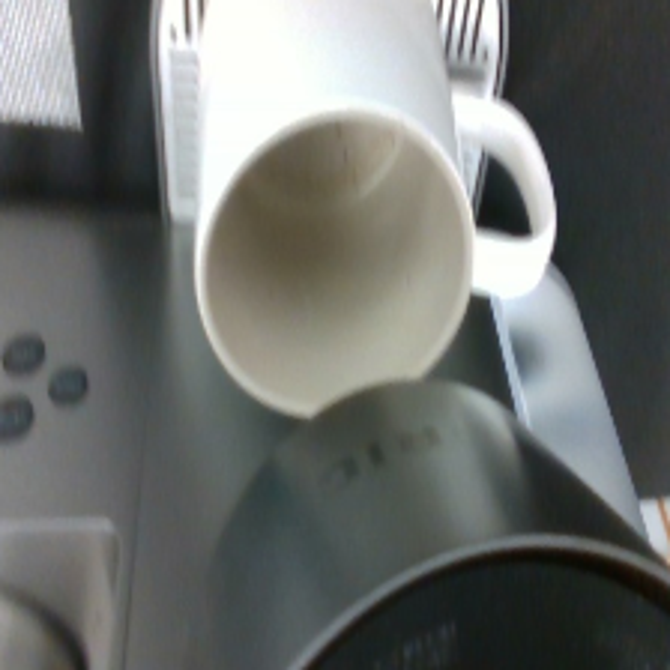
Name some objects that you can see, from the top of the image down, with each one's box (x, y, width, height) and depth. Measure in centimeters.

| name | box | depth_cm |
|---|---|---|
| white mug | [194, 0, 362, 416] | 32.0 |
| stainless steel sink | [0, 206, 643, 464] | 28.0 |

